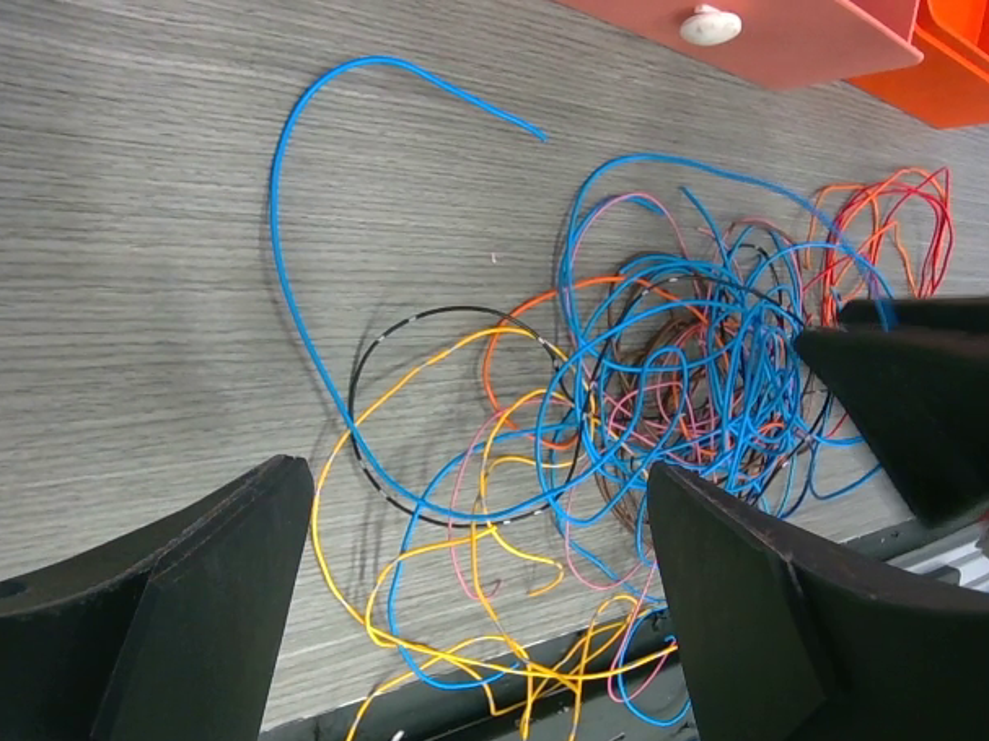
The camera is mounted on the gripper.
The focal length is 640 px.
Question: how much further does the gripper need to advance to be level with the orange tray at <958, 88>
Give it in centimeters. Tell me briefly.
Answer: The orange tray at <958, 88>: 24.9 centimeters.

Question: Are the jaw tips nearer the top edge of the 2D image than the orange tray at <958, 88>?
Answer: No.

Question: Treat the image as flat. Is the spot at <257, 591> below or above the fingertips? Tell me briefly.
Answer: The spot at <257, 591> appears below the fingertips in the image.

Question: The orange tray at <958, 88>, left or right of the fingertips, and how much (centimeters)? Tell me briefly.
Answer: Approximately 24.8 centimeters right.

